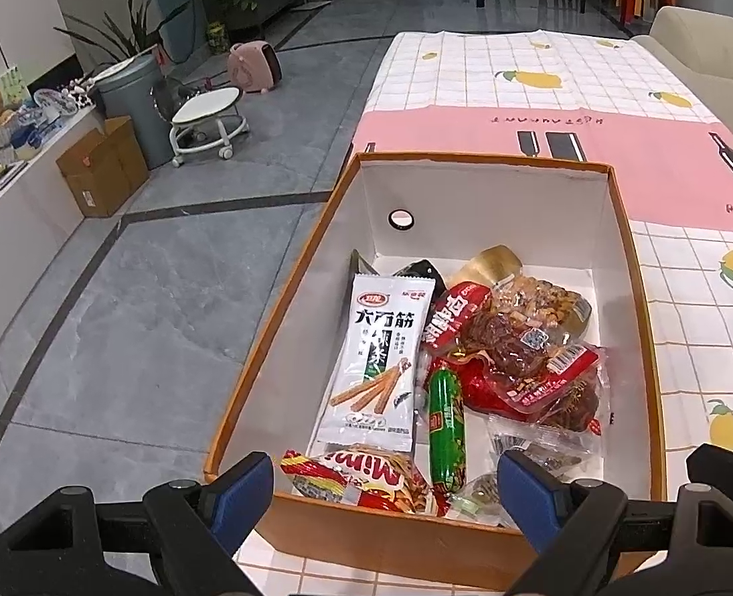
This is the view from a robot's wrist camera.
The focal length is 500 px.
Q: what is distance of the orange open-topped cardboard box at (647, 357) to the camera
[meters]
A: About 0.225 meters.
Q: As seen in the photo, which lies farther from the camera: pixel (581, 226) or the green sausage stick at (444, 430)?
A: Pixel (581, 226).
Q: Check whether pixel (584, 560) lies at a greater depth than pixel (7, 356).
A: No.
